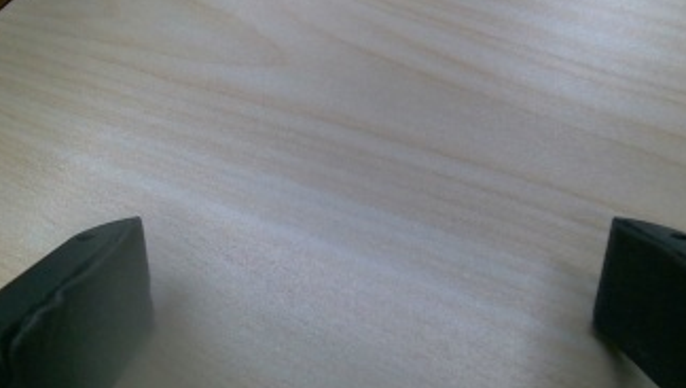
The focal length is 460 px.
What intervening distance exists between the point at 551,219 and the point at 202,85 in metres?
0.096

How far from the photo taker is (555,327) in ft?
0.319

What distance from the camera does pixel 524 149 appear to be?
117 millimetres

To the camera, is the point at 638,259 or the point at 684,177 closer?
the point at 638,259

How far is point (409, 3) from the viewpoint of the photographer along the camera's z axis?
0.462 ft

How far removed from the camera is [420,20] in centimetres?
13.8

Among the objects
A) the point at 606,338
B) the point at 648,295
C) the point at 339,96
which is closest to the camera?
the point at 648,295

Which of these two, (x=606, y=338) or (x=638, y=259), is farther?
(x=606, y=338)

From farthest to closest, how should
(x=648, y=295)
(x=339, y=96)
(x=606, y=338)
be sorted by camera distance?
(x=339, y=96) > (x=606, y=338) > (x=648, y=295)

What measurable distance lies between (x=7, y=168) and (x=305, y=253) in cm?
7.9

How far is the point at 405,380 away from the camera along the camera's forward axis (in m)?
0.092

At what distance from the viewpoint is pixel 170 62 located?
0.129m

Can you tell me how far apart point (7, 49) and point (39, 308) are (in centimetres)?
11.2

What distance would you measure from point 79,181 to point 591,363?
123 millimetres

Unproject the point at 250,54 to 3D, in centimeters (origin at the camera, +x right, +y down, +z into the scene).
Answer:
(-2.6, -4.0, 13.1)

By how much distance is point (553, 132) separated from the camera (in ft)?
0.393

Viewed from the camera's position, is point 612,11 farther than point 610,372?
Yes

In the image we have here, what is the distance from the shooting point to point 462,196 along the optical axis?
0.365ft

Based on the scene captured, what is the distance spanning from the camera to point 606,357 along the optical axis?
0.311 ft

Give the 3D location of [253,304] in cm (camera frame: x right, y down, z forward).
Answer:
(-1.9, 2.4, 9.8)

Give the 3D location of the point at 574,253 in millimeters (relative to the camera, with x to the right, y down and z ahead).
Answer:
(53, 14, 105)

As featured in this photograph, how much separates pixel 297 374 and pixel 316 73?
3.10 inches

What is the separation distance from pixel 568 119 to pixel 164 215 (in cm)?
10.5
